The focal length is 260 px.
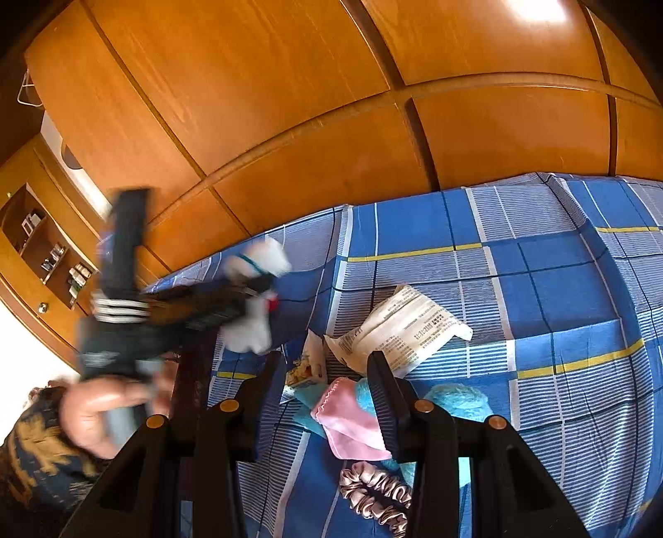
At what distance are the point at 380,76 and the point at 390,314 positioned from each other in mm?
301

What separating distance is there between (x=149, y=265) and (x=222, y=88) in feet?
2.191

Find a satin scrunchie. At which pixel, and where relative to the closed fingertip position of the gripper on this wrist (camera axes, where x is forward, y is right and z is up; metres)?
(370, 500), offset (-0.001, 0.029, -0.109)

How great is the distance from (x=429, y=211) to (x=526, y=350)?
8.19 inches

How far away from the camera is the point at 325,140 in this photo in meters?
0.338

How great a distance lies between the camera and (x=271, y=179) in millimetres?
410

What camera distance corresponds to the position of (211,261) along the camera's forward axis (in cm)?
52.6

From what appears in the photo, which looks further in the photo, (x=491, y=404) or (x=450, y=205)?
(x=450, y=205)

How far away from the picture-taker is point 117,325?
0.330 feet

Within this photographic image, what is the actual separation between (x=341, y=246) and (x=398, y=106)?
0.715 feet

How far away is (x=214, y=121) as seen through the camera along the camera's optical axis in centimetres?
32.7

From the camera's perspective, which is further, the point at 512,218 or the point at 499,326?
the point at 512,218

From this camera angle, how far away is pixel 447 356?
187mm

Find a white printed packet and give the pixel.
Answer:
(406,327)

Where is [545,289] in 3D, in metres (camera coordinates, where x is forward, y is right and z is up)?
(0.177, 0.210, 0.000)

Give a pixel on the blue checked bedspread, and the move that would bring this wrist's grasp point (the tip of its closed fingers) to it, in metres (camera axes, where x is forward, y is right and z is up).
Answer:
(539, 257), offset (0.069, 0.223, 0.070)

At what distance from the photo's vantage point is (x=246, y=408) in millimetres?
77

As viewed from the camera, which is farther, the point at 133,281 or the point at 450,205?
the point at 450,205

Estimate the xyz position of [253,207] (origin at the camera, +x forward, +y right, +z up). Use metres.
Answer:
(0.467, -0.142, 0.158)

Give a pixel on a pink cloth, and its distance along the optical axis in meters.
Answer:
(352, 426), 0.135 meters

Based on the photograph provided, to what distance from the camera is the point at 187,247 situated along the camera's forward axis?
1.972ft
